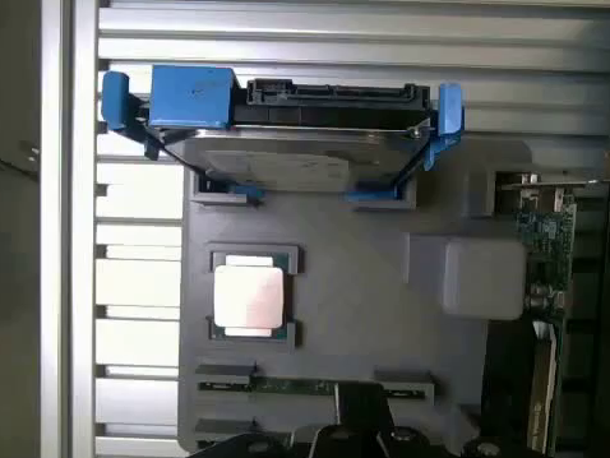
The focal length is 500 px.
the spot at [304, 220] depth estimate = 31.6 centimetres.
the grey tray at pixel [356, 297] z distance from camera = 31.4 centimetres.
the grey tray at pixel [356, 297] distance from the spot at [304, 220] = 5.9 centimetres.
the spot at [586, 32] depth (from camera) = 31.5 centimetres.
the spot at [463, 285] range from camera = 17.6 centimetres.
